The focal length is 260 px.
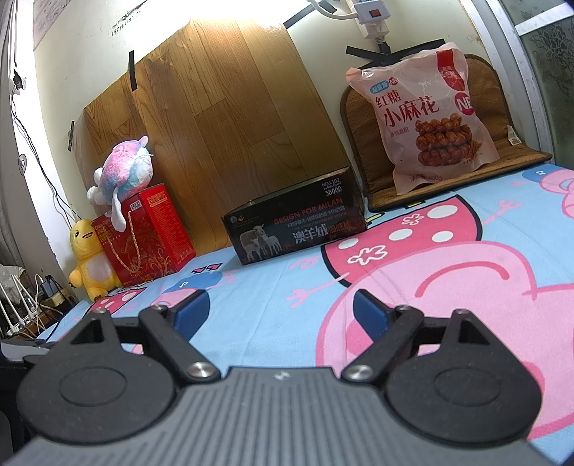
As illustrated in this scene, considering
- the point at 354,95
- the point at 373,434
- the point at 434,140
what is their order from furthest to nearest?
the point at 354,95
the point at 434,140
the point at 373,434

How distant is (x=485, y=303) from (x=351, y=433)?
148 millimetres

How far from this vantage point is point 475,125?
32.0cm

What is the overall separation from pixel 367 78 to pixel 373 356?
0.43m

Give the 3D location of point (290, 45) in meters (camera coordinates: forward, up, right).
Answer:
(0.422, 0.350, 0.021)

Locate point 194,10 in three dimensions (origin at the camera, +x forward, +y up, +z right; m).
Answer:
(0.419, 0.484, -0.187)

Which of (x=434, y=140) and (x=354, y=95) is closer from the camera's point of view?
(x=434, y=140)

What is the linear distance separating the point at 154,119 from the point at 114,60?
0.808 ft

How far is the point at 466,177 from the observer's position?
309 millimetres

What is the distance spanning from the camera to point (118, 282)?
59.8 centimetres

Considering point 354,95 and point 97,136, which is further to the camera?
point 97,136

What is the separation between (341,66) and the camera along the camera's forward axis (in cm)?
43.4

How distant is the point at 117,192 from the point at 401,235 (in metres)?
0.52

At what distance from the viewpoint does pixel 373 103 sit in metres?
0.38

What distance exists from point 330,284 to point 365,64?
0.42m

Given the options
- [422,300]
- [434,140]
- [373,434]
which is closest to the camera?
[373,434]

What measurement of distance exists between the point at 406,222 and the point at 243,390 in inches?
11.70

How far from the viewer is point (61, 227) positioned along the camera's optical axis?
674 millimetres

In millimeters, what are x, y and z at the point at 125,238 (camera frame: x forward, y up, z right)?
(532, -21, -347)

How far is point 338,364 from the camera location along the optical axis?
0.483 feet

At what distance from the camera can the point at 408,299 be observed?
0.17m

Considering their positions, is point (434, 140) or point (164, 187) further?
point (164, 187)

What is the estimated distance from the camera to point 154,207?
1.716 ft
